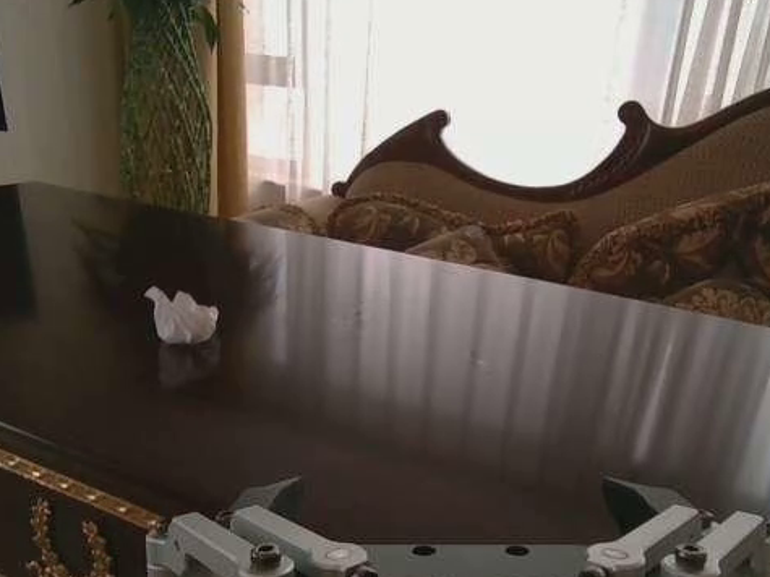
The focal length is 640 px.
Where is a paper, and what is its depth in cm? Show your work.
Position in the image: (180, 320)
Endpoints: (154, 313), (216, 325)
Span in pixels = √((216 - 154)² + (325 - 313)²) = 63 px
True span ≈ 4.4 cm
Distance = focal length · true span / span in pixels = 640 · 4.4 / 63 = 44.7 cm
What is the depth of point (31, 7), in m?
2.414
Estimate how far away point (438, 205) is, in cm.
188.3
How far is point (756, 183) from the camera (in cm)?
158.2
